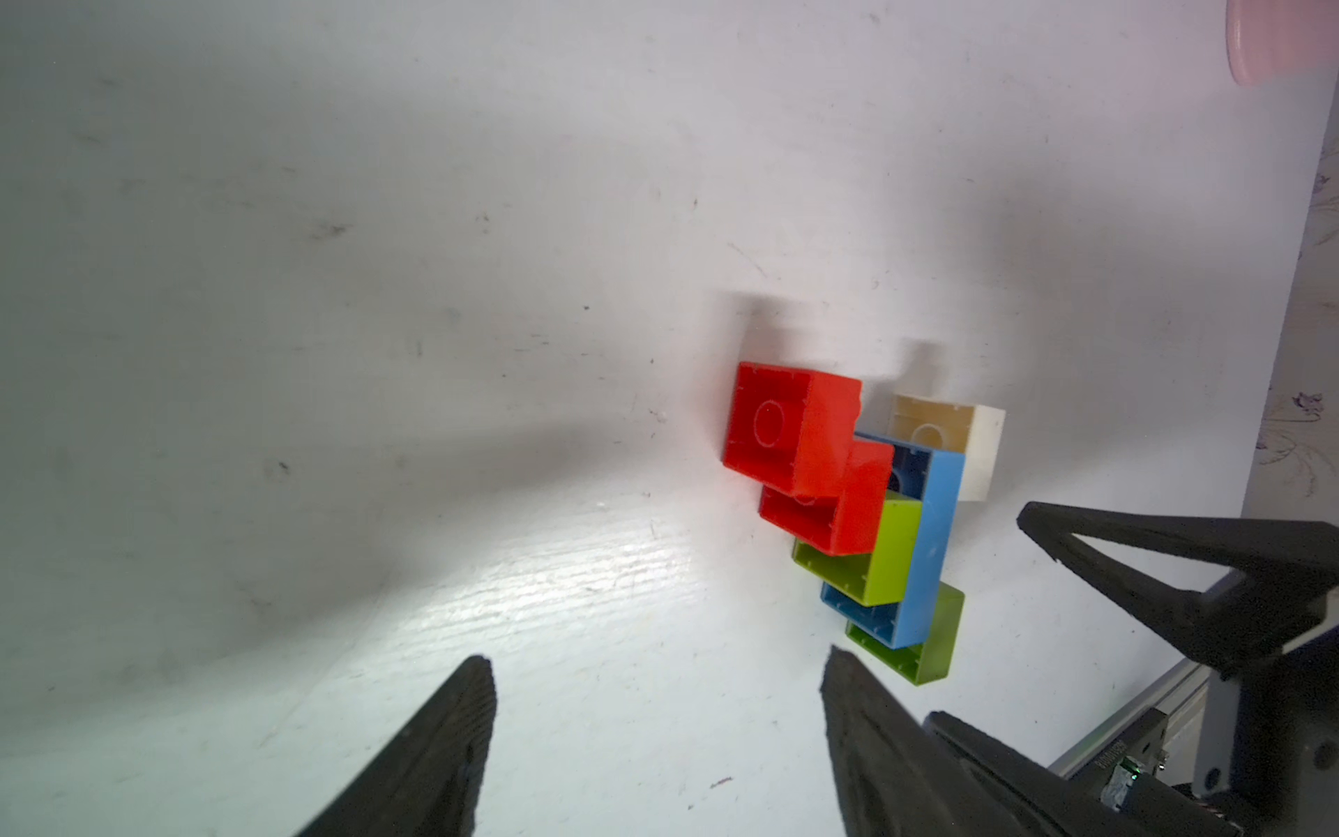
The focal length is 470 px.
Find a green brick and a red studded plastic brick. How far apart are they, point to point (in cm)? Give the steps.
Green brick: at (867, 577), depth: about 14.4 cm
Red studded plastic brick: at (797, 408), depth: about 12.5 cm
Offset across the image: about 5.6 cm
Depth offset = 14.4 - 12.5 = 1.9 cm
Total distance = sqrt(offset across the image^2 + depth offset^2) = sqrt(5.6^2 + 1.9^2) = 5.9 cm
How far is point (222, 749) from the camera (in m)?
0.099
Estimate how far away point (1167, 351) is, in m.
0.295
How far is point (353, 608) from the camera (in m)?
0.106
